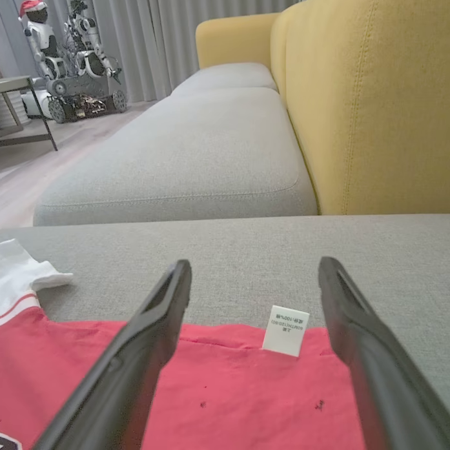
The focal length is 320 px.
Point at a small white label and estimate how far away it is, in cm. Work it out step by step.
Location: (286, 330)
Opposite edges: (280, 353), (291, 309)
Apparent size = √((291 - 280)² + (353 - 309)²) = 45 px
Actual size ≈ 3.1 cm
Depth = focal length × actual size / apparent size = 320 × 3.1 / 45 = 22.0 cm
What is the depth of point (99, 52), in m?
2.874
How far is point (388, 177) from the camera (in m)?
0.487
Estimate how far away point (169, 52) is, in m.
3.240
